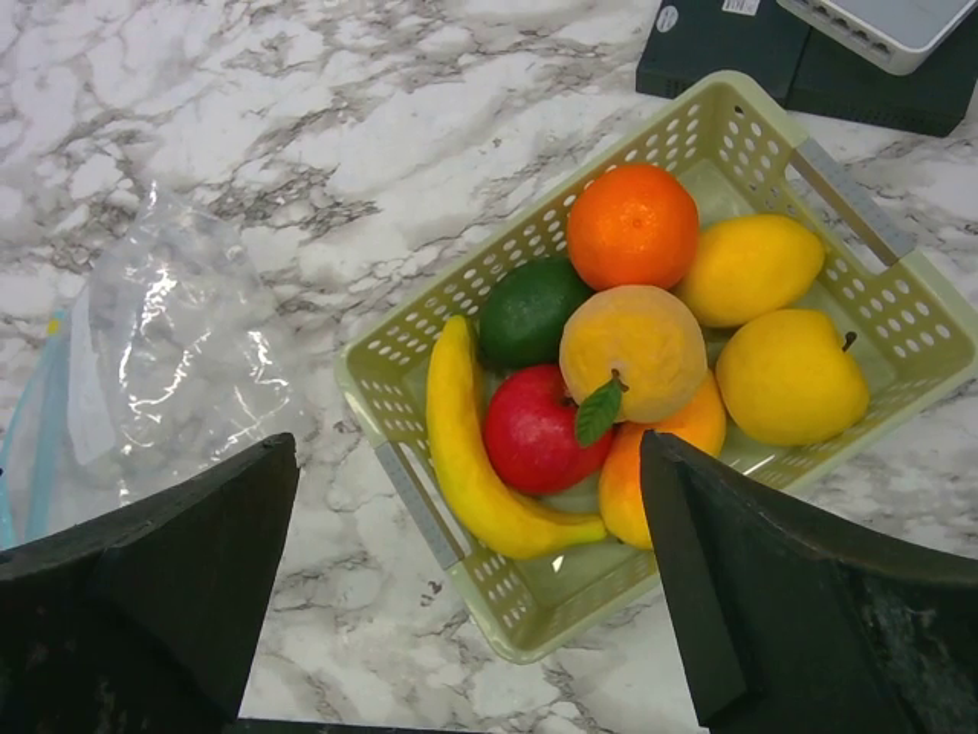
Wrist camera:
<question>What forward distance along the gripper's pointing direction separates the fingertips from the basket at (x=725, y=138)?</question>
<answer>The basket at (x=725, y=138): 27.2 cm.</answer>
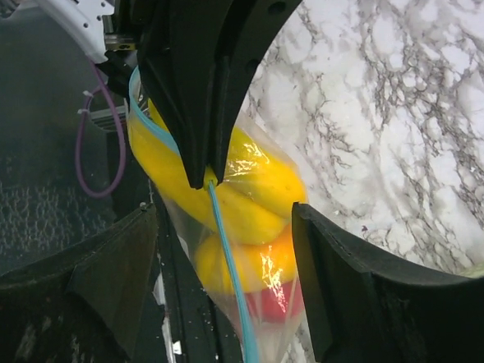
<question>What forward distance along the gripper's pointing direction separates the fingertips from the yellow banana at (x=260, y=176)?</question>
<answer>The yellow banana at (x=260, y=176): 5.1 cm.</answer>
